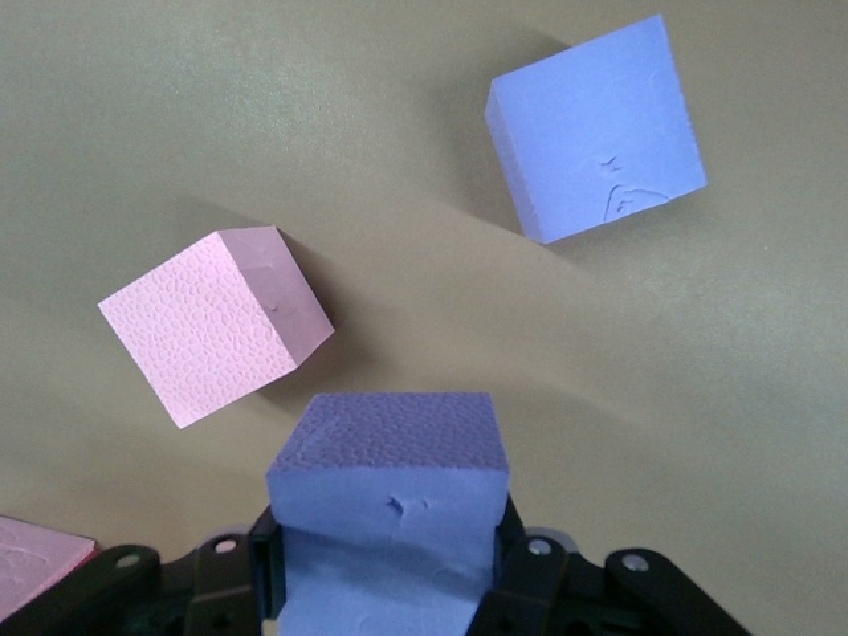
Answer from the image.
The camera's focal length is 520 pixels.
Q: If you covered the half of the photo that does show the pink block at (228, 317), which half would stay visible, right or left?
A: right
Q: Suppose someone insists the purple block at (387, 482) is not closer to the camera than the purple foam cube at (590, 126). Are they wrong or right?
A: wrong
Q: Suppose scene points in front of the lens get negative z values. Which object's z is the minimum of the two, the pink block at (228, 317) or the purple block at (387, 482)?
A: the pink block
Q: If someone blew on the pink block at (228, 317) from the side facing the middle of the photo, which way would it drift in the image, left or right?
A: left
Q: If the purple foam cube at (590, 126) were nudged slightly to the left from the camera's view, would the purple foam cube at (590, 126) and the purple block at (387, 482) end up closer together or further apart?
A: closer together
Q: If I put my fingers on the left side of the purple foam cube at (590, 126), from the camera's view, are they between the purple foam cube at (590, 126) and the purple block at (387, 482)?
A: yes
